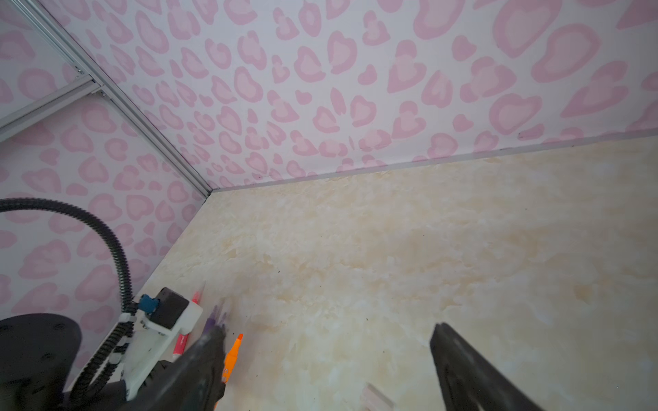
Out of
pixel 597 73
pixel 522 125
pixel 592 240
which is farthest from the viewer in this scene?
pixel 522 125

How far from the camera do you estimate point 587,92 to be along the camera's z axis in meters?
0.359

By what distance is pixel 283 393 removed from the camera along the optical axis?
318 mm

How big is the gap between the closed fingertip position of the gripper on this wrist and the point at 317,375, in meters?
0.278

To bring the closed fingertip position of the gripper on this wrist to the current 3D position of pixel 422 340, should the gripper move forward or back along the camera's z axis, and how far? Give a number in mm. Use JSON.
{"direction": "forward", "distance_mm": 200}

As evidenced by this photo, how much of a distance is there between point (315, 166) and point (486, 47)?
0.415 metres

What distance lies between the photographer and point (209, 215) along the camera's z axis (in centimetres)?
71.3

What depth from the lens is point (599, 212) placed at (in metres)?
0.308

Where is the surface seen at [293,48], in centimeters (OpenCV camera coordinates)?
(-6.4, -28.4, 43.9)

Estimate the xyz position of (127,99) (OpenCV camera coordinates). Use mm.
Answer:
(-562, -283, 647)

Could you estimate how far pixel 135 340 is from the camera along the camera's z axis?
0.237 meters

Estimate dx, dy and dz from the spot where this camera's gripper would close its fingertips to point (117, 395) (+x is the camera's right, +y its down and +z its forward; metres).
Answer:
(-0.202, 0.121, 0.128)

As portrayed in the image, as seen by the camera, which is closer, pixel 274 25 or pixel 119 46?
pixel 274 25

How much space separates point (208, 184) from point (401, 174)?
69.4 cm

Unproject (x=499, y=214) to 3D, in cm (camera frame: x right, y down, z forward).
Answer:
(26.9, 1.1, 35.9)

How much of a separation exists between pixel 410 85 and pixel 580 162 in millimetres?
291

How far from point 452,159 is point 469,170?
0.155 ft

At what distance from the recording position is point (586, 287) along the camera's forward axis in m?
0.264

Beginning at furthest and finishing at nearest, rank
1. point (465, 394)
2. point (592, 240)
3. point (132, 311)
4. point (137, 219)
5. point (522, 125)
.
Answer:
point (137, 219)
point (522, 125)
point (592, 240)
point (132, 311)
point (465, 394)

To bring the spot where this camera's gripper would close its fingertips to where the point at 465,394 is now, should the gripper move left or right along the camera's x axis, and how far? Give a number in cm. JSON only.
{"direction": "right", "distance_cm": 4.5}

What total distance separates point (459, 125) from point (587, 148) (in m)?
0.190

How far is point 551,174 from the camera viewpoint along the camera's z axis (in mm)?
366

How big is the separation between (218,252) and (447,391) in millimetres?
591

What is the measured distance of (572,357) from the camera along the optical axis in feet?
0.770

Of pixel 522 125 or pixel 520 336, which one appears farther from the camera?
pixel 522 125

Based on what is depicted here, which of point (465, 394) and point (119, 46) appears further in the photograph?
point (119, 46)

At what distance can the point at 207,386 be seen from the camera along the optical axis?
81mm
